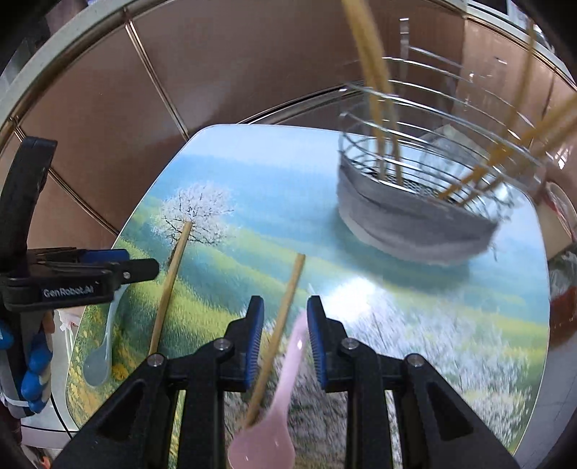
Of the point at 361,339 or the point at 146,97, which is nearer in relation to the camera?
the point at 361,339

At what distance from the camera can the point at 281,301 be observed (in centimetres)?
18.7

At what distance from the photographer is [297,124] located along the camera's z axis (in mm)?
453

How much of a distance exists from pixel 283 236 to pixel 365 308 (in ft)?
0.337

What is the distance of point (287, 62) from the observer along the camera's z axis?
1.064 ft

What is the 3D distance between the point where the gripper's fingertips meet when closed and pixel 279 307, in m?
0.059

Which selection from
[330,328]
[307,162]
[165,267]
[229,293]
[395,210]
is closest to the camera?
[330,328]

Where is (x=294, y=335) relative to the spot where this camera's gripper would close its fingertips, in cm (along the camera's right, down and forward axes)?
(0.6, 3.9, 4.1)

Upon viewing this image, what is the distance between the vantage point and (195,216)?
0.254m

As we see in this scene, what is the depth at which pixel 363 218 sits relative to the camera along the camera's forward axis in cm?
14.8

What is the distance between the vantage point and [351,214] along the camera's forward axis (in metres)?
0.155

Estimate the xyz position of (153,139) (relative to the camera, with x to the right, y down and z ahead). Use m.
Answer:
(-0.235, -0.186, 0.312)

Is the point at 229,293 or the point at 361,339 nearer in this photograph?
the point at 361,339

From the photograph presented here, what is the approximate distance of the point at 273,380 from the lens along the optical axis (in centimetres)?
15.5

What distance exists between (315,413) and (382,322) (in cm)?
9.3

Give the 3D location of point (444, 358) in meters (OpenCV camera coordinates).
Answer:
(0.135, 0.098, 0.133)

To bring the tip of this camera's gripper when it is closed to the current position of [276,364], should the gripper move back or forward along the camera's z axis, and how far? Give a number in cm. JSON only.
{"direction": "forward", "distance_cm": 3.2}

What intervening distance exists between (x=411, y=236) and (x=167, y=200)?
29.8 cm

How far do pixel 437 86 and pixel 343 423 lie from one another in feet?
3.407

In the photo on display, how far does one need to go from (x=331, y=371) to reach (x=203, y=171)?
0.301m

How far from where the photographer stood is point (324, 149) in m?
0.269

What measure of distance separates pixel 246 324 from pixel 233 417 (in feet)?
0.404

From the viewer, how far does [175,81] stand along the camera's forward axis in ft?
0.840

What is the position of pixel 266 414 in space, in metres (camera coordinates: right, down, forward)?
(-0.016, 0.139, 0.141)

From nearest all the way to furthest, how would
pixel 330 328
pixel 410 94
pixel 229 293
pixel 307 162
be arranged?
pixel 330 328 → pixel 229 293 → pixel 307 162 → pixel 410 94

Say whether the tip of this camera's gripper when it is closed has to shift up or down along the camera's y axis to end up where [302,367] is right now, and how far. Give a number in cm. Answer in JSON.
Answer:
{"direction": "down", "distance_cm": 6.2}

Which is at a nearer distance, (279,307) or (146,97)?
(279,307)
